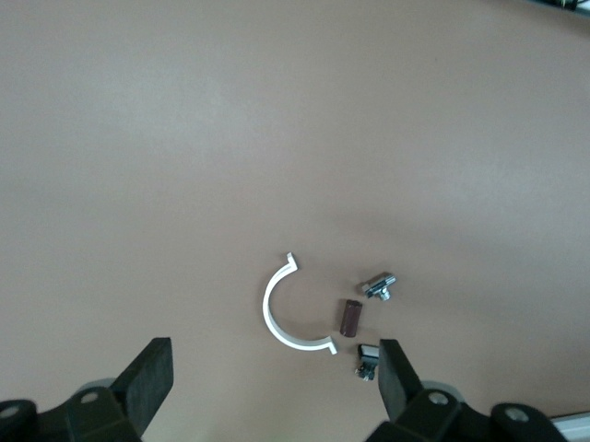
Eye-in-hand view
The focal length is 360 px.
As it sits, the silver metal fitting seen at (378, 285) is 20 millimeters tall.
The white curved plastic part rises 23 millimeters from the table.
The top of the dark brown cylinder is 26 millimeters above the table.
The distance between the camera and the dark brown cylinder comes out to 624 millimeters.
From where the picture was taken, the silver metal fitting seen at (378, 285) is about 623 millimeters away.
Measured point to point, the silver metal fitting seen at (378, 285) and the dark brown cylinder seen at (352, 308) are 59 millimeters apart.
